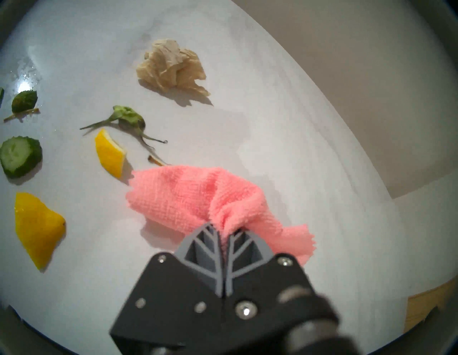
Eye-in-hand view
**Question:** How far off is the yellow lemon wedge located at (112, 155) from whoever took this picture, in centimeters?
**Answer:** 10.7

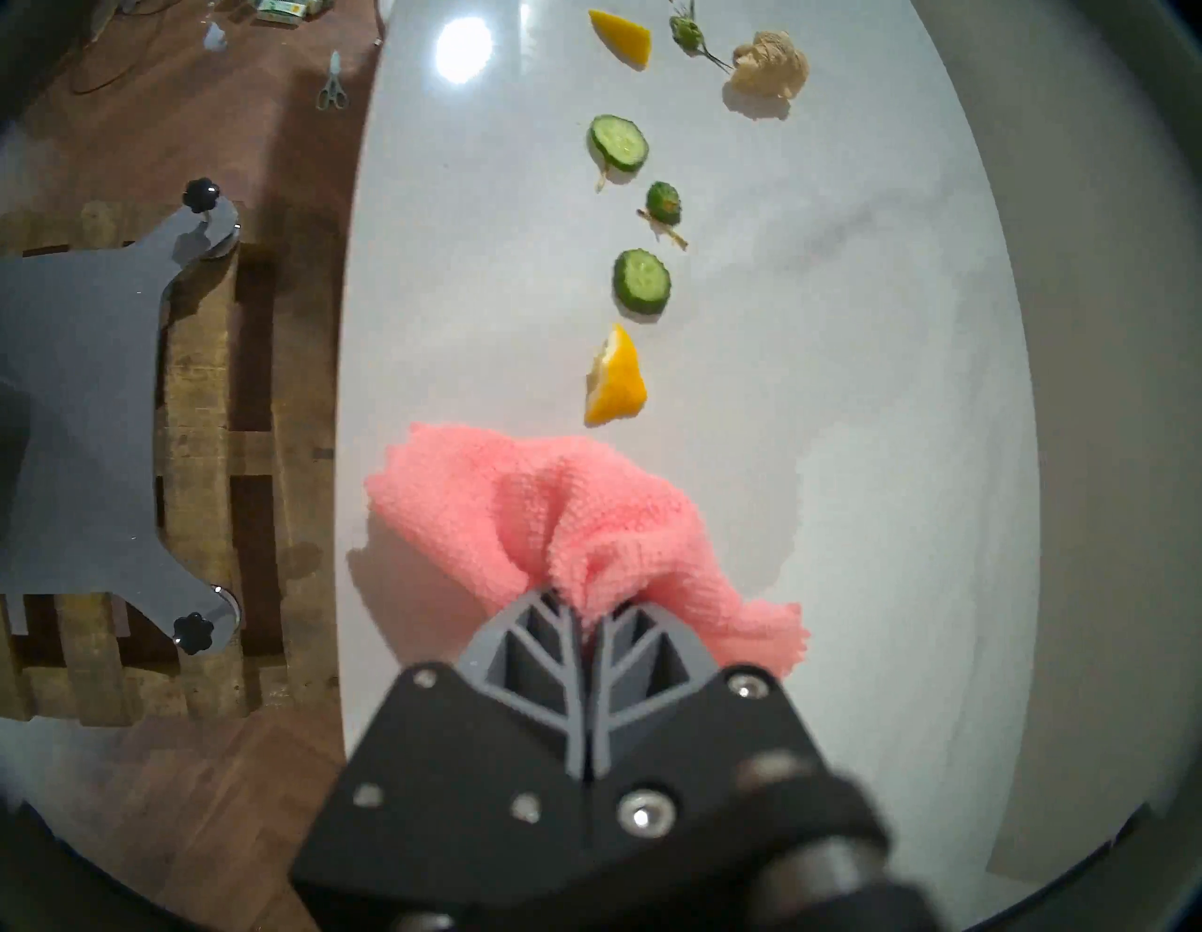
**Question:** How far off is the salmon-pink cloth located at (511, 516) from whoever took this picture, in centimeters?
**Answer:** 11.8

